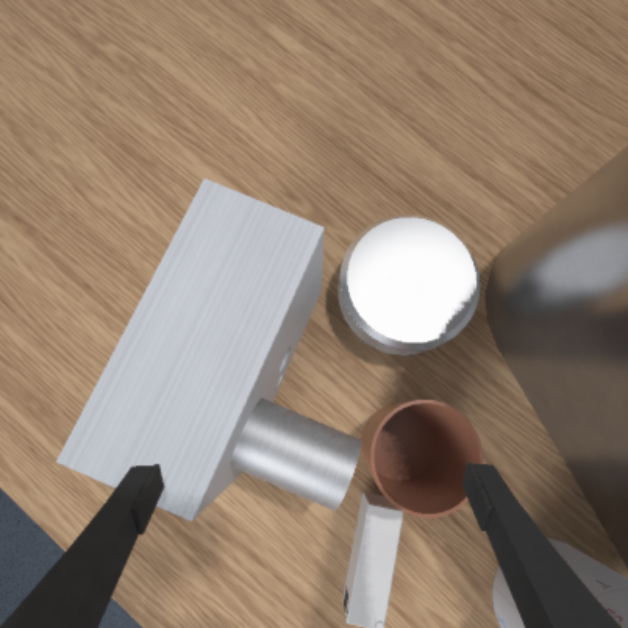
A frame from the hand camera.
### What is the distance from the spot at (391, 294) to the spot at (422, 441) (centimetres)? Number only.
9.5

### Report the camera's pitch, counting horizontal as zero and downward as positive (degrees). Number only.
78

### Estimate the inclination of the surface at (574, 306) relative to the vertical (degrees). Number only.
0

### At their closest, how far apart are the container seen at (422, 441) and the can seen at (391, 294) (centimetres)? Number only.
3.0

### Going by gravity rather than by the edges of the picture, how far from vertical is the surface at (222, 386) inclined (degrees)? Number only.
90

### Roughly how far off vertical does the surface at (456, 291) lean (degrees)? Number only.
90

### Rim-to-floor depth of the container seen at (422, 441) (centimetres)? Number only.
6.6

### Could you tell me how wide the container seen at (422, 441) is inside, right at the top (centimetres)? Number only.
5.0

